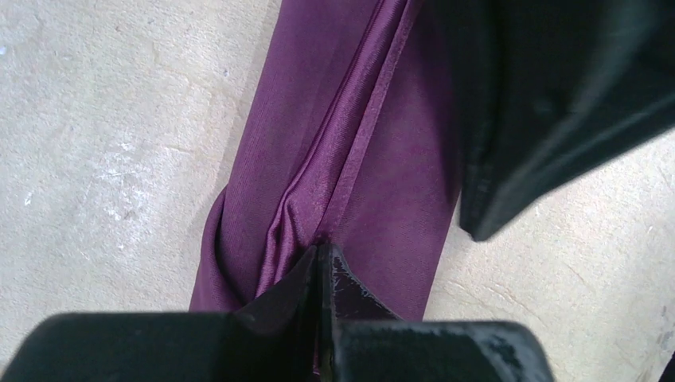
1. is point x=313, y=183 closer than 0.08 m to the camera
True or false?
false
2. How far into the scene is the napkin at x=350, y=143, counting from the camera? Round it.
The camera is 0.14 m from the napkin at x=350, y=143.
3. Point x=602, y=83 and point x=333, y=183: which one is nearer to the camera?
I'd say point x=602, y=83.
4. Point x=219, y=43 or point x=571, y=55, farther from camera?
My answer is point x=219, y=43.
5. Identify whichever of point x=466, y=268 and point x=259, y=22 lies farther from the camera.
I'd go with point x=466, y=268.
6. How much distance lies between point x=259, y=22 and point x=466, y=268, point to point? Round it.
My estimate is 0.15 m.
